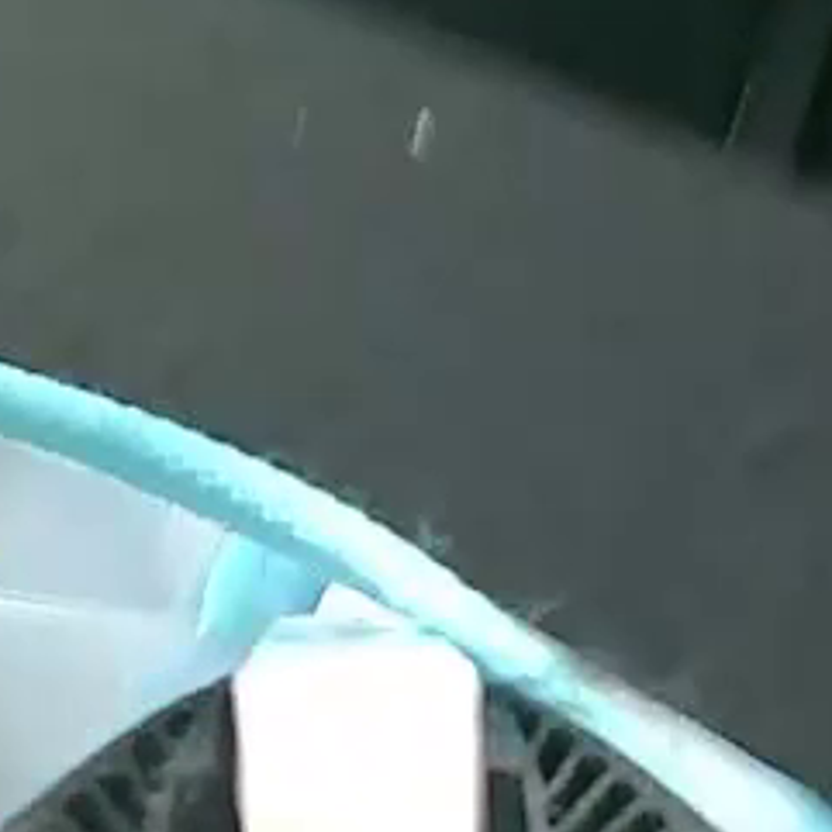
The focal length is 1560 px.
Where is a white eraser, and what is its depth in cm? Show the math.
Location: (357, 813)
Edges: (237, 777), (485, 765)
Apparent size = sqrt((485 - 237)^2 + (777 - 765)^2) = 248 px
Actual size ≈ 1.9 cm
Distance = focal length * actual size / apparent size = 1560 * 1.9 / 248 = 12.0 cm
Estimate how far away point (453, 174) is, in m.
0.454
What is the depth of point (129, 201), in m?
0.432
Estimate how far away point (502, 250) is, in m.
0.432
